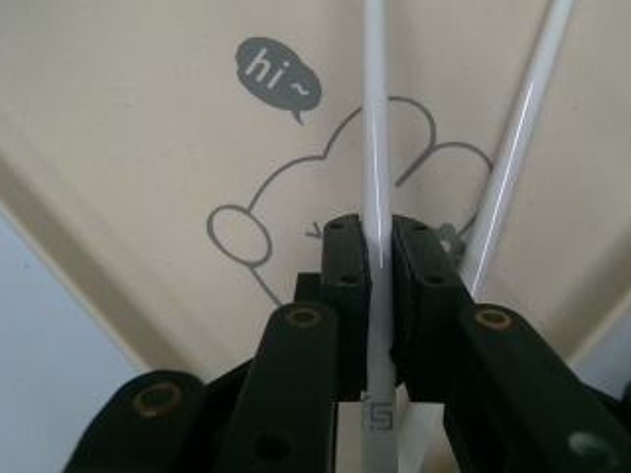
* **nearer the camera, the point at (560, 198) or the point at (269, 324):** point at (269, 324)
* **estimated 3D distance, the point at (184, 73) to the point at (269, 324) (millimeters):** 100
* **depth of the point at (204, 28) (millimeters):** 139
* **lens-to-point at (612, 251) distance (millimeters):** 112
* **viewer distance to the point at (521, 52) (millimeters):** 123
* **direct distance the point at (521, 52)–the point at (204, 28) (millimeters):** 98
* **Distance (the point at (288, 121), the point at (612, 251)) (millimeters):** 98
